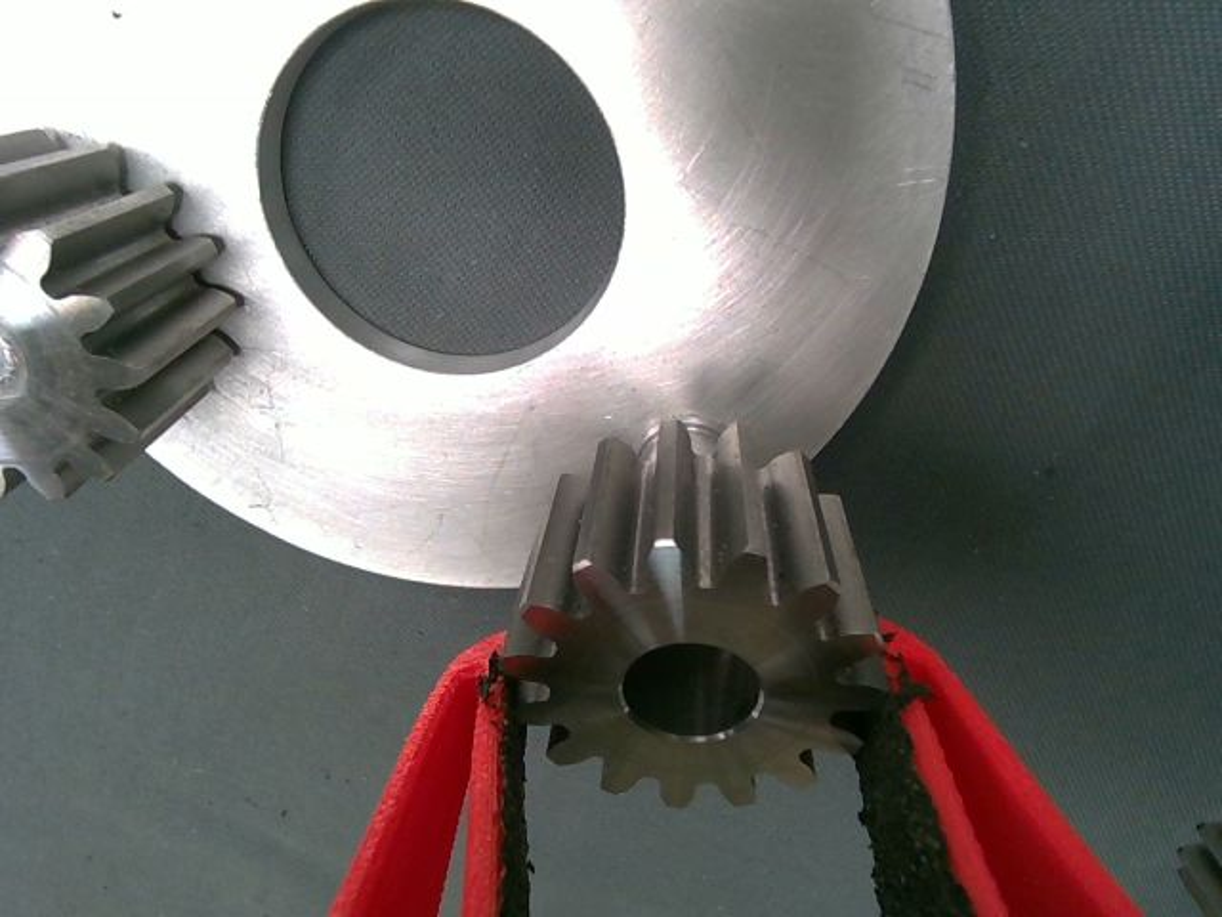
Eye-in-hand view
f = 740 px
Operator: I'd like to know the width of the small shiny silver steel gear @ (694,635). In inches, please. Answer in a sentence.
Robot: The physical width of the small shiny silver steel gear @ (694,635) comes out to 1.6 inches.
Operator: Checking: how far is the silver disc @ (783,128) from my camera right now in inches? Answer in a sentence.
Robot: Seen from the camera, the silver disc @ (783,128) lies at a depth of 3.7 inches.
